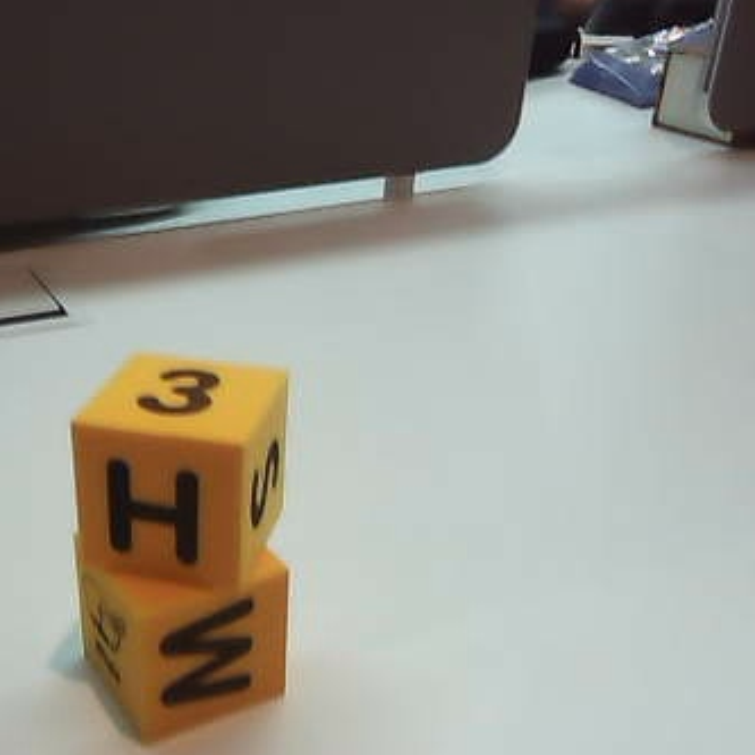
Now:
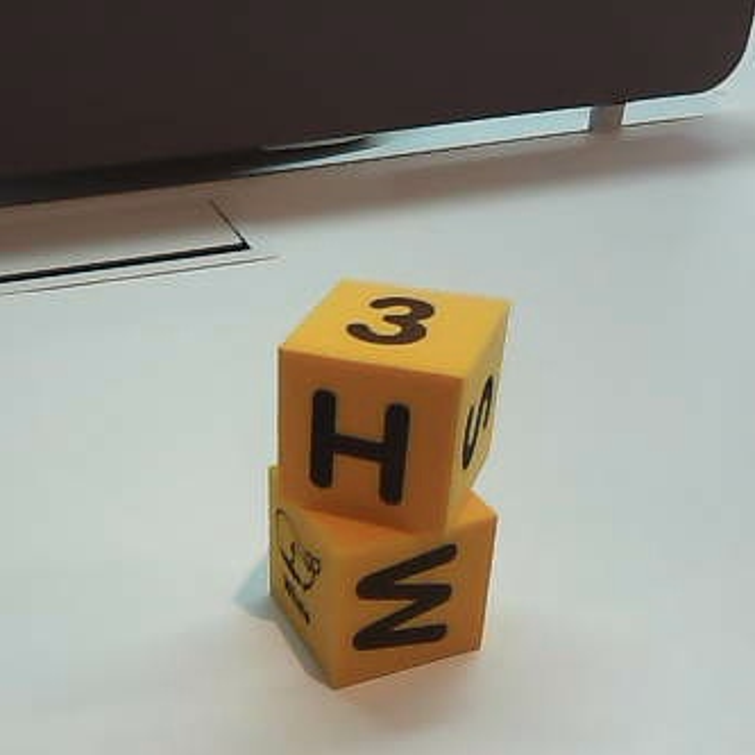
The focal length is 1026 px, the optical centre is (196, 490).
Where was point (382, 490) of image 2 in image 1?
[178, 552]
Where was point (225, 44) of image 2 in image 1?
[37, 118]
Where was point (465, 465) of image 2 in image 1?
[256, 524]
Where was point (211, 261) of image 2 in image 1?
[34, 328]
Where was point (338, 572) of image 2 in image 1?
[142, 632]
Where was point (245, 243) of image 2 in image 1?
[63, 310]
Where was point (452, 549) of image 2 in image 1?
[249, 604]
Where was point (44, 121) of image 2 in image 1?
out of view
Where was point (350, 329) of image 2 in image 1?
[140, 402]
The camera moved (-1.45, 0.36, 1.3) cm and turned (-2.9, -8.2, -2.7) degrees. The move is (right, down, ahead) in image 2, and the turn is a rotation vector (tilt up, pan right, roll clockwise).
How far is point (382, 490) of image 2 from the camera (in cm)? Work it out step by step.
In image 1: (178, 552)
Lens distortion: small
Without the rotation = (178, 552) rotated by (2.9, 8.2, 2.7) degrees = (324, 503)
Parallax in x = 324 − 382 = -58 px
Pixels from centre = 324 − 196 = 128 px
Depth = (focal length × move right − pixels from centre × move ahead) ÷ parallax = (1026 × (-1.45) − 128 × 1.3) ÷ (-58) = (-1487.7 − 166.4) ÷ (-58) = -1654.1 ÷ (-58) = 28.5 cm
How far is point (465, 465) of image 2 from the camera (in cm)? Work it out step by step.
In image 1: (256, 524)
Lens distortion: small
Without the rotation = (256, 524) rotated by (2.9, 8.2, 2.7) degrees = (405, 478)
Parallax in x = 405 − 465 = -60 px
Pixels from centre = 405 − 196 = 209 px
Depth = (focal length × move right − pixels from centre × move ahead) ÷ parallax = (1026 × (-1.45) − 209 × 1.3) ÷ (-60) = (-1487.7 − 271.7) ÷ (-60) = -1759.4 ÷ (-60) = 29.3 cm
